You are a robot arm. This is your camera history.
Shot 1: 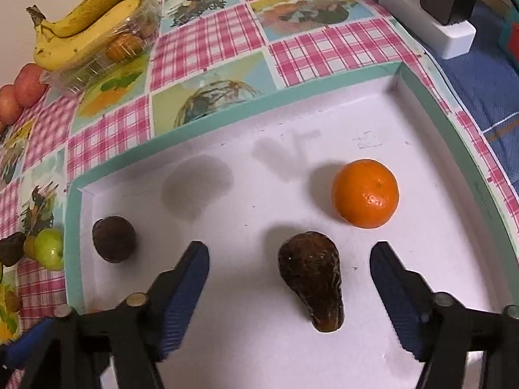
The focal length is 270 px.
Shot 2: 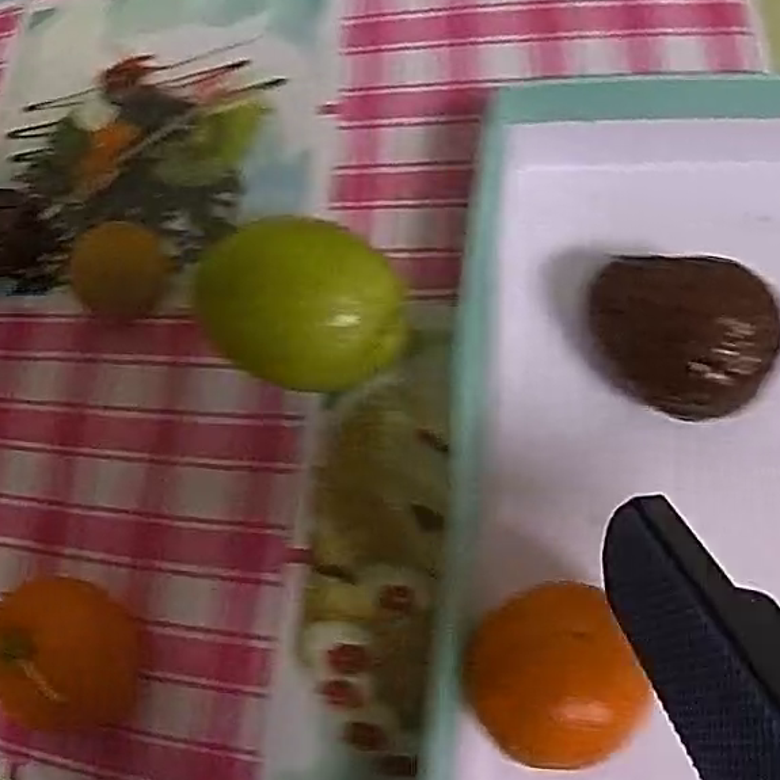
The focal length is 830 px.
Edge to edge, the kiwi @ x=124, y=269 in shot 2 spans 2.8cm.
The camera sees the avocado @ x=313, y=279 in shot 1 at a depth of 12.7cm.
